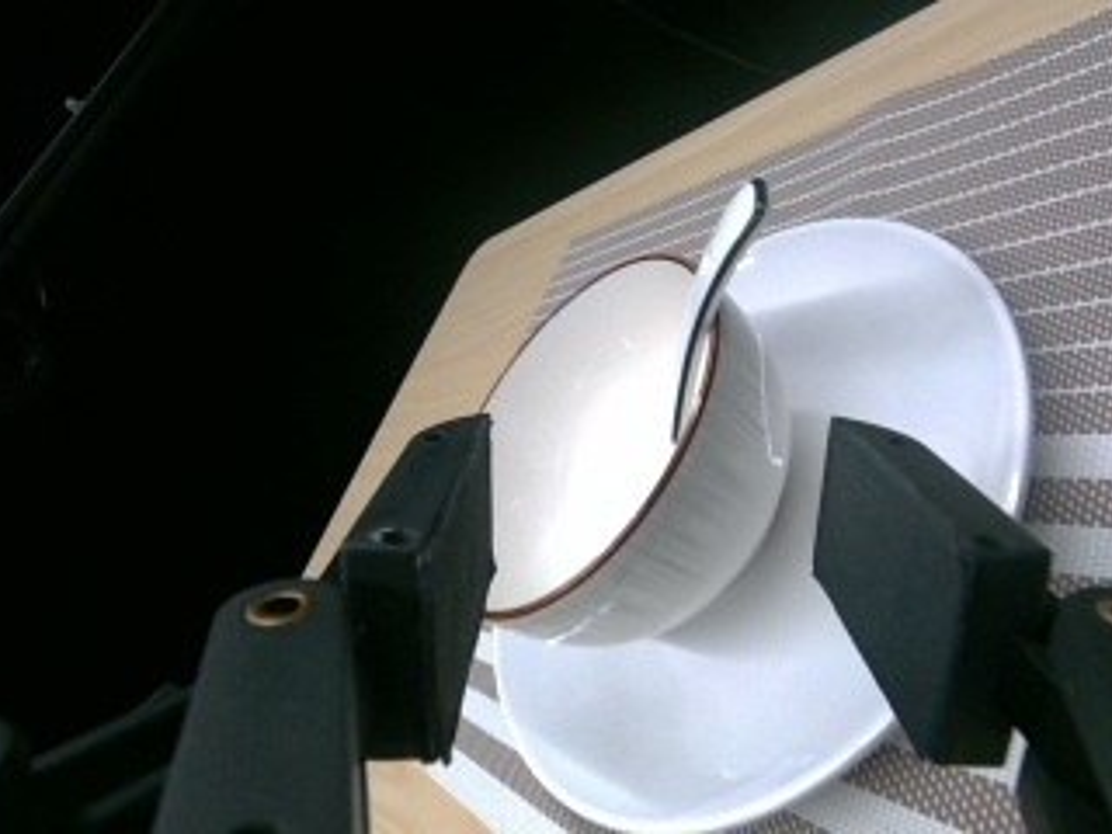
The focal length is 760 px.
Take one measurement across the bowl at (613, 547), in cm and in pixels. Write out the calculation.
Physical size: about 11.1 cm
Edges: (637, 262), (637, 637)
Apparent size = 637 - 262 = 375 px
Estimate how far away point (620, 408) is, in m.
0.258
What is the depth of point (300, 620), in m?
0.067
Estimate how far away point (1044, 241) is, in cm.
20.9
